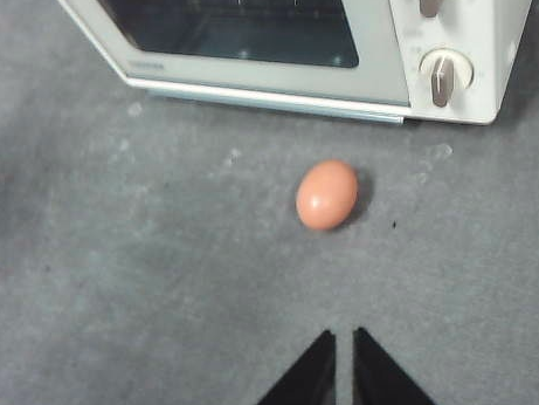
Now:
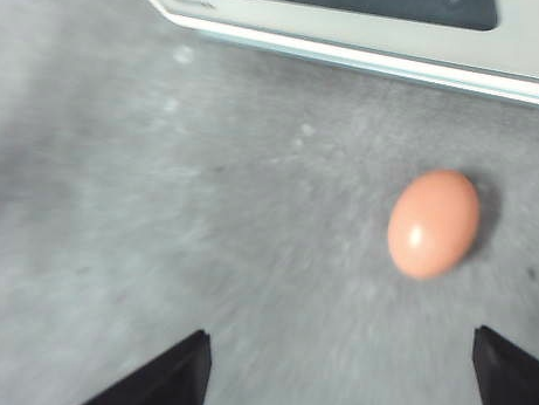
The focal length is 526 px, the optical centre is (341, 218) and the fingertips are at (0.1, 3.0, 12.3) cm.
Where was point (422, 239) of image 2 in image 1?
[320, 202]
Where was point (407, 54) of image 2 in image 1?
[305, 92]
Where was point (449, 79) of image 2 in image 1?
[334, 107]
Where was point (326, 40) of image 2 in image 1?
[248, 87]
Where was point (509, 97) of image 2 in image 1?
[372, 117]
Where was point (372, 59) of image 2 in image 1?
[281, 98]
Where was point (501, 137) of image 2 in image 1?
[372, 146]
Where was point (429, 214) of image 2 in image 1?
[324, 187]
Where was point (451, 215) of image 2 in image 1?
[338, 187]
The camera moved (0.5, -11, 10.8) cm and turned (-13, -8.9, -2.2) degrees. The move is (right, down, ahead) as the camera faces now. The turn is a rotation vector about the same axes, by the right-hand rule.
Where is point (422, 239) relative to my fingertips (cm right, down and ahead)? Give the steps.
Same point in image 1: (320, 202)
Lens distortion: small
Corrected for the turn = (320, 202) rotated by (13, 8.9, 2.2) degrees = (406, 80)
Shift in y = 80 − 239 = -159 px
Pixels from centre = 80 − 218 = -138 px
Depth = (focal length × move down − pixels from centre × move ahead) ÷ shift = (526 × (-11) − (-138) × 10.8) ÷ (-159) = (-5786 − (-1490.4)) ÷ (-159) = -4295.6 ÷ (-159) = 27.0 cm
Right of the camera = (x − centre x) × depth ÷ focal length = (422 − 341) × 27.0 ÷ 526 = 4.2 cm
Down from the camera = (y − centre y) × depth ÷ focal length = (239 − 218) × 27.0 ÷ 526 = 1.1 cm
Offset = (right, down, depth) − fingertips = (4.2, 1.1, 27.0) − (0.1, 3.0, 12.3) = (4.1, -1.9, 14.7) cm
Would closing now pinch that exact spot? no
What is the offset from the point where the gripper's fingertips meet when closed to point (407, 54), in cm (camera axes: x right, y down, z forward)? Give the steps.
Same point in image 1: (305, 92)
Lens distortion: small
Corrected for the turn = (305, 92) rotated by (13, 8.9, 2.2) degrees = (395, -44)
Shift in y = -44 − 54 = -98 px
Pixels from centre = -44 − 218 = -262 px
Depth = (focal length × move down − pixels from centre × move ahead) ÷ shift = (526 × (-11) − (-262) × 10.8) ÷ (-98) = (-5786 − (-2829.6)) ÷ (-98) = -2956.4 ÷ (-98) = 30.2 cm
Right of the camera = (x − centre x) × depth ÷ focal length = (407 − 341) × 30.2 ÷ 526 = 3.8 cm
Down from the camera = (y − centre y) × depth ÷ focal length = (54 − 218) × 30.2 ÷ 526 = -9.4 cm
Offset = (right, down, depth) − fingertips = (3.8, -9.4, 30.2) − (0.1, 3.0, 12.3) = (3.7, -12.4, 17.9) cm
Would closing now pinch that exact spot? no
